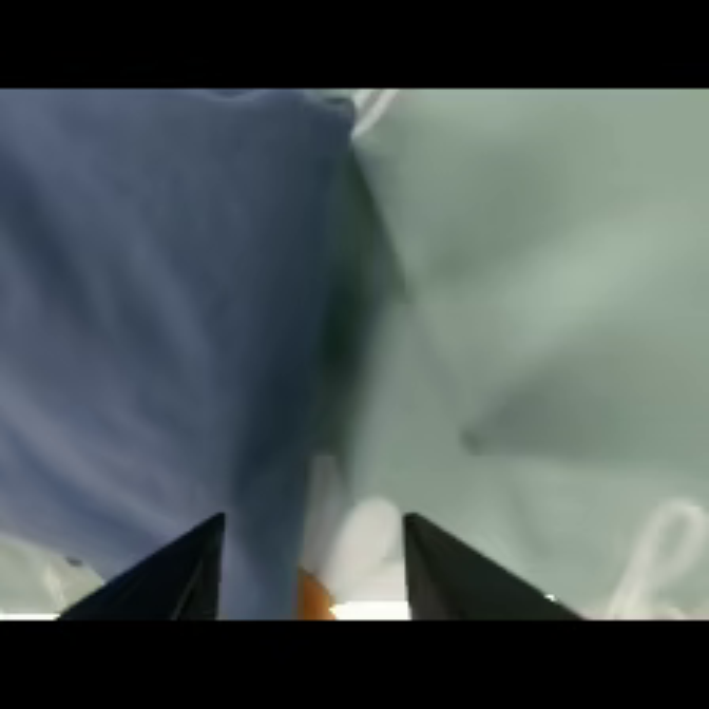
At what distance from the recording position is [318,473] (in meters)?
0.211

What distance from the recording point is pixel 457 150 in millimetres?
151

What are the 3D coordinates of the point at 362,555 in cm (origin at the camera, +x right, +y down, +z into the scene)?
(1.6, 4.8, 21.3)

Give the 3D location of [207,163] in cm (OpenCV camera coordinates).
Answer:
(-2.4, -5.5, 17.4)

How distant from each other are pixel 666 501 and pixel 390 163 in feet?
0.306

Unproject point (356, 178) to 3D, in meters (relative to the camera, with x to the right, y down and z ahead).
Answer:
(0.011, -0.050, 0.167)

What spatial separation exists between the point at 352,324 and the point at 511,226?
4.8 centimetres

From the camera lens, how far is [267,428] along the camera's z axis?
8.00 inches

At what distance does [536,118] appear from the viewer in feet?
0.458

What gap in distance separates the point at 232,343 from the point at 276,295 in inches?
0.75

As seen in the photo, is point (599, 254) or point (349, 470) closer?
point (599, 254)

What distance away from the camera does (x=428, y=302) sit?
167mm

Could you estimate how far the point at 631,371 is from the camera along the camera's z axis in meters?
0.145

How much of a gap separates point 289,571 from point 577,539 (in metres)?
0.094

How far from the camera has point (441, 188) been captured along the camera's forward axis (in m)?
0.156

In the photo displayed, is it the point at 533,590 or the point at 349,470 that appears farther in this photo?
the point at 349,470

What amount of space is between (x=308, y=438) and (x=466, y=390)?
0.174ft

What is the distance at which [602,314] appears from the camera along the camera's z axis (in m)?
0.145

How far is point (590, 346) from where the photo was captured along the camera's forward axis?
14.8 cm

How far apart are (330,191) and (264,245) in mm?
21
